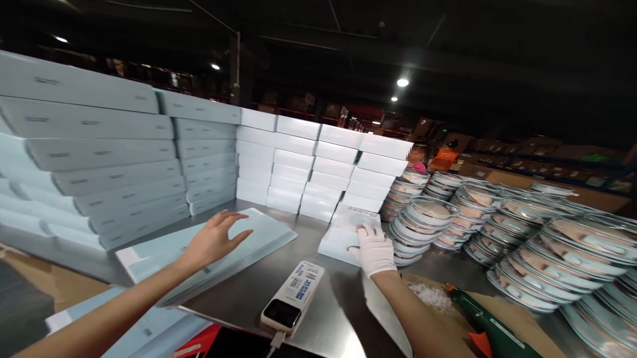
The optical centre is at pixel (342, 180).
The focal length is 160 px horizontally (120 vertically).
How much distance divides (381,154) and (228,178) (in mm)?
584

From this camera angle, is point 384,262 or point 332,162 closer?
point 384,262

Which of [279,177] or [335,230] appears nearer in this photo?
[335,230]

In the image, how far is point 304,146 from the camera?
1.723ft

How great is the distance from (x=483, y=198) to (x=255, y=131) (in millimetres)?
831

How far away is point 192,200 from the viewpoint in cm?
51.2

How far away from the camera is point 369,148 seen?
464 millimetres

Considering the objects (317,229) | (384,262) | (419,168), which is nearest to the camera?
(384,262)

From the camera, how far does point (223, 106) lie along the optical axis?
451 mm

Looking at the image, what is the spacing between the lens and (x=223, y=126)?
1.578 feet

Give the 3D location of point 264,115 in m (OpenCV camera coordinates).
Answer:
(-0.246, -0.273, 0.500)

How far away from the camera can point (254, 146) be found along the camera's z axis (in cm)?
56.7

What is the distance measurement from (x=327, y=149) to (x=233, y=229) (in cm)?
41.4

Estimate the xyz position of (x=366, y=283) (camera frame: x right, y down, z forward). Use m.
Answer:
(0.060, 0.340, 0.394)

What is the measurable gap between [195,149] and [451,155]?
13.748ft

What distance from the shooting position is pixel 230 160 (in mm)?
576

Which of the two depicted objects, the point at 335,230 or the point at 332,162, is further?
the point at 332,162

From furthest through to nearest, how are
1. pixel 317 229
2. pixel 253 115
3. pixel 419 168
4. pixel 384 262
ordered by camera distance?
1. pixel 419 168
2. pixel 317 229
3. pixel 253 115
4. pixel 384 262

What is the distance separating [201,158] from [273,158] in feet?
0.655

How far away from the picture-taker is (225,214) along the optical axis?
0.351 m

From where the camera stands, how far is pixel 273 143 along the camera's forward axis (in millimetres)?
547

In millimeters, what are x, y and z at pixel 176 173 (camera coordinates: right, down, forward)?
(-449, -24, 428)

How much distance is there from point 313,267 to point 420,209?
13.71 inches
